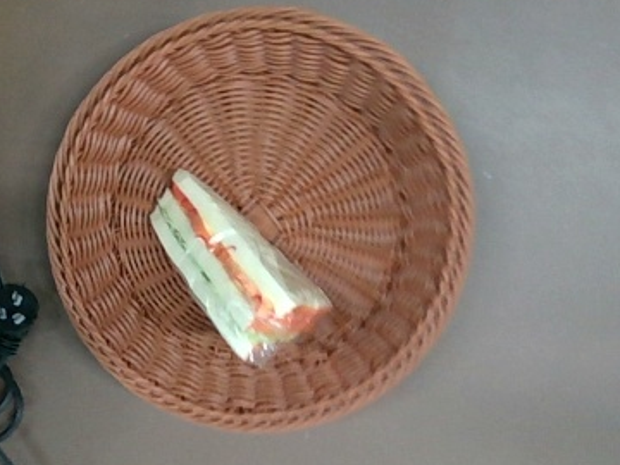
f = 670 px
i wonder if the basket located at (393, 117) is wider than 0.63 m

no

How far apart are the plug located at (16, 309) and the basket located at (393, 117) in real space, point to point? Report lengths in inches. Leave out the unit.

12.2

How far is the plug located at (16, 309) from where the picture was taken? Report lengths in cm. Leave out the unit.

51.3

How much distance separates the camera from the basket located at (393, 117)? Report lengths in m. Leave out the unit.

0.454

